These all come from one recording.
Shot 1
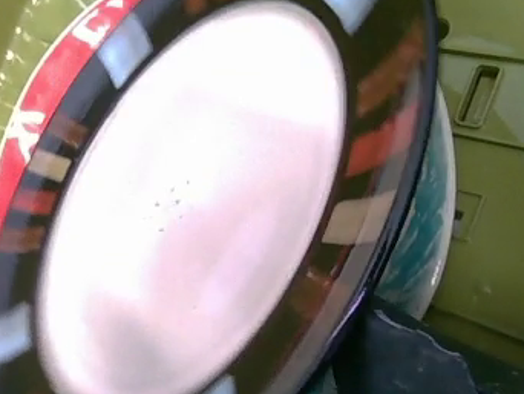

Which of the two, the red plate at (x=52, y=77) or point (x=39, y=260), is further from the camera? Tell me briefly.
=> It's the red plate at (x=52, y=77).
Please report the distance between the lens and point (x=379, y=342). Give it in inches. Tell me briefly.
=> I'd estimate 4.5 in.
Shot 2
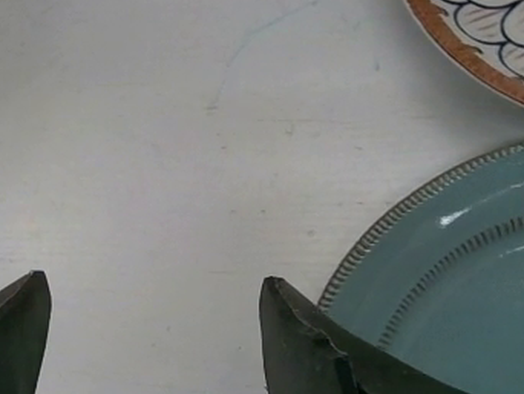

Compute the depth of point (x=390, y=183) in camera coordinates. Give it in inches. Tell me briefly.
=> Depth: 10.5 in.
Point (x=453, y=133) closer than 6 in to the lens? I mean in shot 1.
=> no
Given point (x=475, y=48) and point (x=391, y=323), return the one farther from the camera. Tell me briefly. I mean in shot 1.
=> Point (x=475, y=48) sits farther back.
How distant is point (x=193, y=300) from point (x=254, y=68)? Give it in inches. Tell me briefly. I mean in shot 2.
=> Straight line: 4.5 in.
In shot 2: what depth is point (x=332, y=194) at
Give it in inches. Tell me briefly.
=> About 10.6 in.
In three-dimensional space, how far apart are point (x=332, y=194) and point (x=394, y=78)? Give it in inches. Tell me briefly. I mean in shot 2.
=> Close to 2.3 in.
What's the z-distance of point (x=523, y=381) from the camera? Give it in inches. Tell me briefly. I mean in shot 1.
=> I'd estimate 3.6 in.
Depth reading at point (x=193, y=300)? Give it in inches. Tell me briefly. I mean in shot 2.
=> About 10.7 in from the camera.
